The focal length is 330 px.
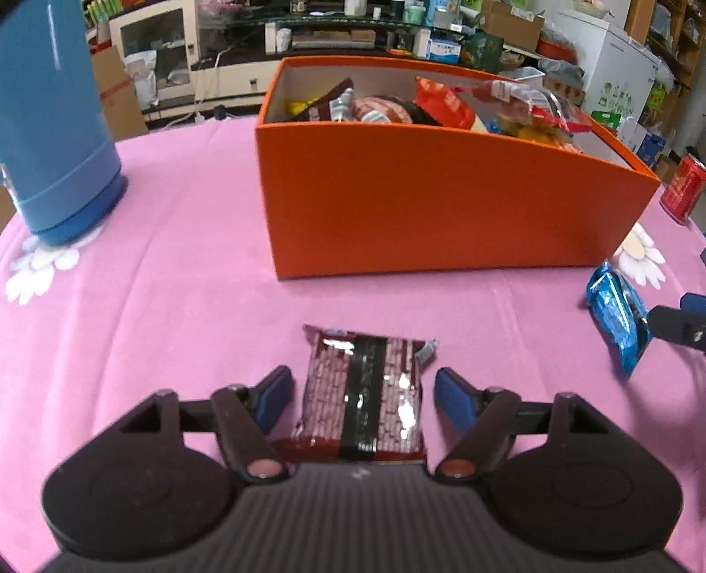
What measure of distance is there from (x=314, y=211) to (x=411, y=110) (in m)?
0.114

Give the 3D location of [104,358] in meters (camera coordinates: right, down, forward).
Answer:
(-0.164, 0.041, 0.158)

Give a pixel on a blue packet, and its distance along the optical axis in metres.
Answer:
(616, 315), 0.181 metres

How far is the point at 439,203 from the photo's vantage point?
172mm

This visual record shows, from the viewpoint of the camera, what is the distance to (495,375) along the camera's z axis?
17.6 centimetres

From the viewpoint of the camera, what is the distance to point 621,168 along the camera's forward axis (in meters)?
0.155

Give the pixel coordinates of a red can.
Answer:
[682,187]

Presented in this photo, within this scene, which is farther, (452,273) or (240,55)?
(240,55)

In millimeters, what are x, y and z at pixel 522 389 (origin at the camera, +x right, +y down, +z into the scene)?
(93, 57, 171)

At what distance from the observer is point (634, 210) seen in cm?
18.9

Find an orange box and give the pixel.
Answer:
(433,212)

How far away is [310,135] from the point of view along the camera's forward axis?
0.132 metres

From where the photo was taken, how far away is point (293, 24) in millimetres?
1060

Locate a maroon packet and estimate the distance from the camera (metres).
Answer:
(366, 392), 0.138 metres

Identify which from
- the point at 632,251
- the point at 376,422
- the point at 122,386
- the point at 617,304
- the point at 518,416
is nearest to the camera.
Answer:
the point at 518,416

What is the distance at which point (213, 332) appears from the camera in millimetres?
179

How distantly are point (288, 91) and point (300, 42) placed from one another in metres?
1.274

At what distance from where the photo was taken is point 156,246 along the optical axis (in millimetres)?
219

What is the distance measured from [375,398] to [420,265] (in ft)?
0.345

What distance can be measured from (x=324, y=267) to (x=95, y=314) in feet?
0.562

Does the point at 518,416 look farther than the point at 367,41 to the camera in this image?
No

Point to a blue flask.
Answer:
(53, 124)
